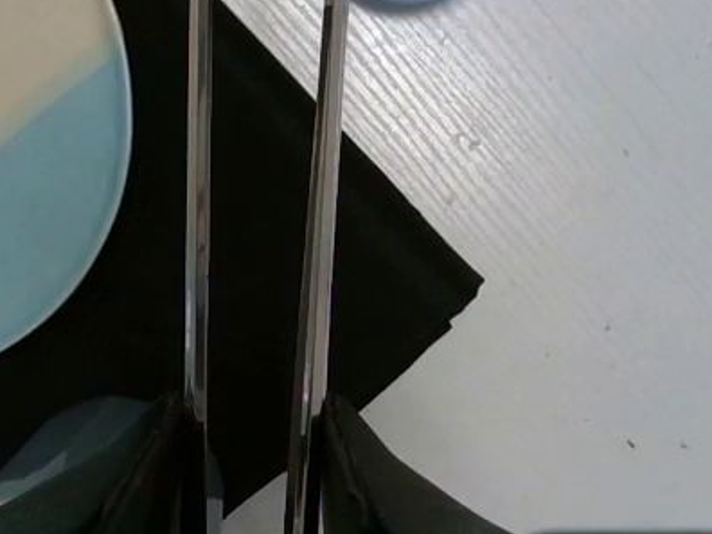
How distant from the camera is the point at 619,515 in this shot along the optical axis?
30.3cm

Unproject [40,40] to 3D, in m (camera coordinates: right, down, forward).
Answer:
(-0.113, -0.081, 0.248)

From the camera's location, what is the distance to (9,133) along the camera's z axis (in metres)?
0.252

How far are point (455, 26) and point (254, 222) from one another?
0.104 meters

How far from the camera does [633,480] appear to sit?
0.301 meters

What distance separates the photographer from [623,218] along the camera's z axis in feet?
0.940

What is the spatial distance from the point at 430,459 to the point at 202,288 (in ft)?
0.390

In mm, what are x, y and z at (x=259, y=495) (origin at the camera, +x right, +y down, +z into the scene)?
(-41, 97, 290)

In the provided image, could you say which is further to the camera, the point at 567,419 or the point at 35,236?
the point at 567,419

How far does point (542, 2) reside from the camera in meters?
0.274

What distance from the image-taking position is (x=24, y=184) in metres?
0.254

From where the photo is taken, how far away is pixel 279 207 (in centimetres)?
26.2

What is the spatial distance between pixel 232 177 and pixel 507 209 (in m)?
0.107

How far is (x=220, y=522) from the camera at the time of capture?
11.39 inches

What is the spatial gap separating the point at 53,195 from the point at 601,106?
208 mm

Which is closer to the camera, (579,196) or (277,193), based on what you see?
(277,193)

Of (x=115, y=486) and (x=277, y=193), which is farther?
(x=277, y=193)

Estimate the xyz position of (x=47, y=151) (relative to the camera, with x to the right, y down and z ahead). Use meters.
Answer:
(-0.113, -0.042, 0.252)

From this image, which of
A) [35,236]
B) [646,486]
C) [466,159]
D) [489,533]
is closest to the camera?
[489,533]

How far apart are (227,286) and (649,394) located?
177mm

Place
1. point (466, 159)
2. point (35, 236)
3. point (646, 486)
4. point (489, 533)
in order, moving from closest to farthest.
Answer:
1. point (489, 533)
2. point (35, 236)
3. point (466, 159)
4. point (646, 486)

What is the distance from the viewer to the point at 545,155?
0.281m

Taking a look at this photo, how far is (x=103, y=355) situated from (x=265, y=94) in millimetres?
117
